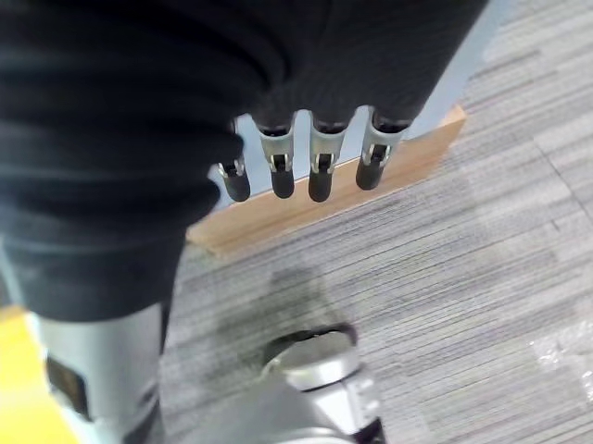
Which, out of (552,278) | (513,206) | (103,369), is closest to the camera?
(103,369)

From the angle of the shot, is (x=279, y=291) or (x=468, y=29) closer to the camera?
(x=468, y=29)

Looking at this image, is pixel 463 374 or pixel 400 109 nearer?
pixel 400 109

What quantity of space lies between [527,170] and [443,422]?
0.56 m

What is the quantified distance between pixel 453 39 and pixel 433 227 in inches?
25.51

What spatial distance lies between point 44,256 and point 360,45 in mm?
83

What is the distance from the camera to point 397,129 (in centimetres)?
14.7

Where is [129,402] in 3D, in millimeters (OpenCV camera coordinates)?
(-53, 58, 102)

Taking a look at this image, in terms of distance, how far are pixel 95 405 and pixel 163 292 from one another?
2.03 inches

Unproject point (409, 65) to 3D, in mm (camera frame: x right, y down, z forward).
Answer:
(33, -45, 76)

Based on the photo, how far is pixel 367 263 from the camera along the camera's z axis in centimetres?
64.0

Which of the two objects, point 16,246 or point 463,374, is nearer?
point 16,246

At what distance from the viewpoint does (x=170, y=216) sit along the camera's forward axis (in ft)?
0.20

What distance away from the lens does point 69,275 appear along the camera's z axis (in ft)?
0.20

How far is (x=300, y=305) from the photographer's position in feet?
2.03

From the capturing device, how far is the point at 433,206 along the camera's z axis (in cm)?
65.9

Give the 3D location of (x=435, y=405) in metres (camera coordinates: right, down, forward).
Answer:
(0.288, 0.319, 0.550)

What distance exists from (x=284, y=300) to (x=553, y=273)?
1.796ft

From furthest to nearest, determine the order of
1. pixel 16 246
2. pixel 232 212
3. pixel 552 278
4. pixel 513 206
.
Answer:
1. pixel 513 206
2. pixel 552 278
3. pixel 232 212
4. pixel 16 246

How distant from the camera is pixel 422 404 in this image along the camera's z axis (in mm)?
553

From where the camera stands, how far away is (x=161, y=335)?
9.4 centimetres

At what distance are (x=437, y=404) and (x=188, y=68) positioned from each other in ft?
2.23

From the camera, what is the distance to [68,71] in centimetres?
4.7
